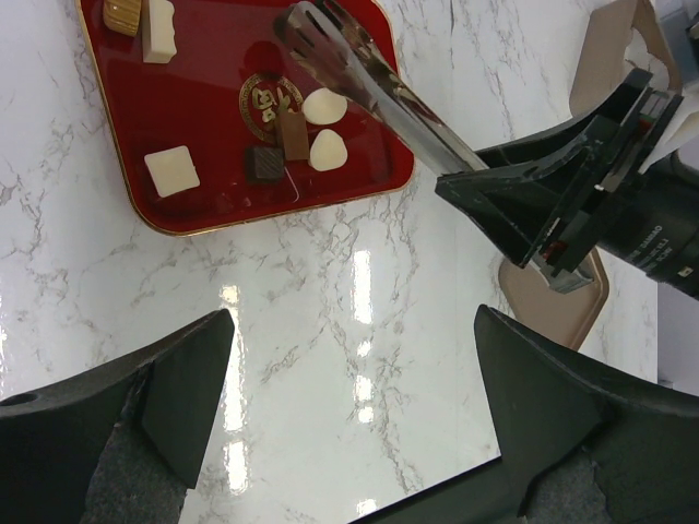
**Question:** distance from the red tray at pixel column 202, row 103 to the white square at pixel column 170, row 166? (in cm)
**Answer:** about 5.9 cm

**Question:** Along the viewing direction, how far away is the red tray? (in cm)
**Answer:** about 30.0 cm

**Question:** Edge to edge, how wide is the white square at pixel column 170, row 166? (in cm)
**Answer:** about 2.7 cm

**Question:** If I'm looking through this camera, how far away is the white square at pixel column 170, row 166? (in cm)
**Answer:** about 27.2 cm

